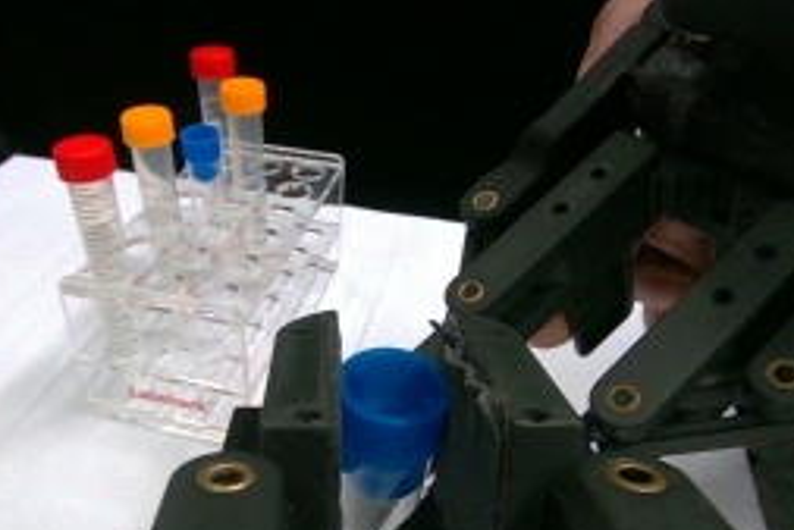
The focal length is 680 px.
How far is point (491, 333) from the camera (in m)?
0.09
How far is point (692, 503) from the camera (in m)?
0.07
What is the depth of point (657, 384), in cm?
10.3
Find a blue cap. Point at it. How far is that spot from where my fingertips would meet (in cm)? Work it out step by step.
Where the fingertips would meet: pixel (388, 388), depth ≈ 11.2 cm
Blue cap: pixel (393, 393), depth ≈ 9.8 cm
Ahead = object depth − fingertip depth = 9.8 − 11.2 = -1.4 cm
Right of the fingertips ≈ -0.1 cm
Down from the fingertips ≈ 0.0 cm
Total distance = √(ahead² + right² + down²) = √((-1.4)² + (-0.1)² + 0.0²) = 1.4 cm
